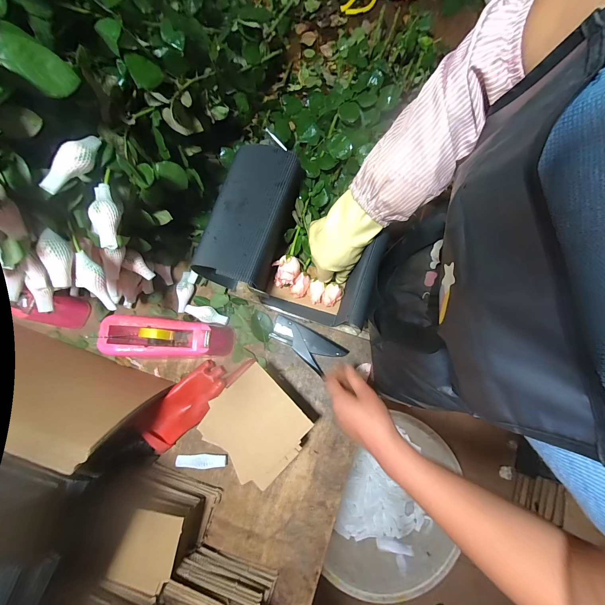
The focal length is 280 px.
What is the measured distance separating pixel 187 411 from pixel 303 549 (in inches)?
12.77

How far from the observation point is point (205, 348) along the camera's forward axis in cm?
46.8

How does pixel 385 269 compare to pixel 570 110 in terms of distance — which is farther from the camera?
pixel 385 269

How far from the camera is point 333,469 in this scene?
1.725 ft

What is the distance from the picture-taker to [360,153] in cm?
51.1

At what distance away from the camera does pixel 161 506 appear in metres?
0.432

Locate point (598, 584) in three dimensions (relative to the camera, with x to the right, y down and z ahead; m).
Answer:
(0.242, 0.230, 0.231)

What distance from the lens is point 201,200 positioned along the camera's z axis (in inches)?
23.00

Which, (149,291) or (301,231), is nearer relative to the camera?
(301,231)

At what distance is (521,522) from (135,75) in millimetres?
669

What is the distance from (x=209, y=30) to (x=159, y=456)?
776 millimetres

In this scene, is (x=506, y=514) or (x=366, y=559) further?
(x=366, y=559)

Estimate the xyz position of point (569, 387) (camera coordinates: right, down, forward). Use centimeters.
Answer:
(14.8, 4.7, 15.6)

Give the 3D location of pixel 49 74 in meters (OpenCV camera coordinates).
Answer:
(-0.233, -0.210, 0.260)

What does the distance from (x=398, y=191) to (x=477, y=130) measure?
4.03 inches

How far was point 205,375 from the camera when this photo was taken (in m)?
0.534

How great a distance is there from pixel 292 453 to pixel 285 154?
0.468m

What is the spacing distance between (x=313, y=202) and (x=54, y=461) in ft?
1.764

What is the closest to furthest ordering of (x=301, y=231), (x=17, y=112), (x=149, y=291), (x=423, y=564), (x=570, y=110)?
(x=570, y=110) → (x=17, y=112) → (x=301, y=231) → (x=149, y=291) → (x=423, y=564)

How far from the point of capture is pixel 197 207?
585mm

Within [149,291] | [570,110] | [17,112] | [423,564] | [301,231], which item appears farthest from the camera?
[423,564]

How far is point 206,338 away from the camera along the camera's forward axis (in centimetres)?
47.1

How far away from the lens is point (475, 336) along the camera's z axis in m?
0.200
